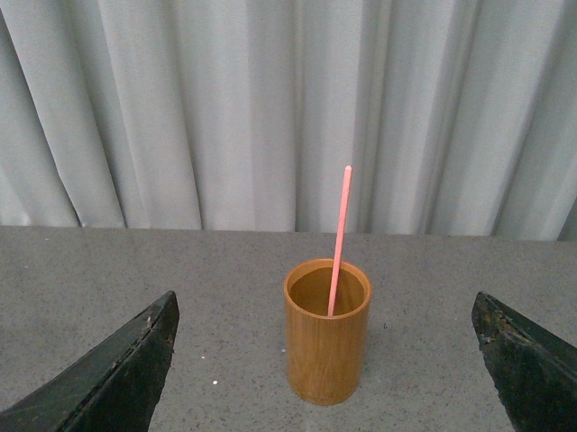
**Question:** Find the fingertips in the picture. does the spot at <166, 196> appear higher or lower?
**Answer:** Higher

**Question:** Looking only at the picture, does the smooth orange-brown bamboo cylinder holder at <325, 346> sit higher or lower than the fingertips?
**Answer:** Lower

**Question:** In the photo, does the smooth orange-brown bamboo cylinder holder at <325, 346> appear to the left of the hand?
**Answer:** No

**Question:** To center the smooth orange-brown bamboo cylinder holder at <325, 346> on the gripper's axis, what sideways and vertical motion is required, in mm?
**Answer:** 24mm to the right / 186mm down

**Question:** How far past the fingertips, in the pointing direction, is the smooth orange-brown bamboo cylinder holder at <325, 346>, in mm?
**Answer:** Approx. 143mm

